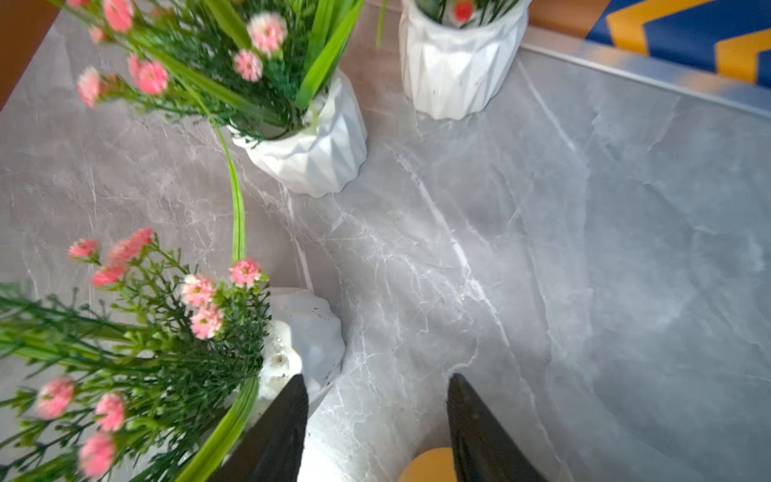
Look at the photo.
Is the potted gypsophila at (234, 62) on the left or right of the gripper as seen in the photo? Answer: Left
How much more forward travel do the fingers need to be level with the potted gypsophila at (234, 62)? Round it. Answer: Approx. 7 cm
how much up/down does the arm need to go, in the end effector's frame, to face the potted gypsophila at (234, 62) straight on
Round it. Answer: 10 cm up
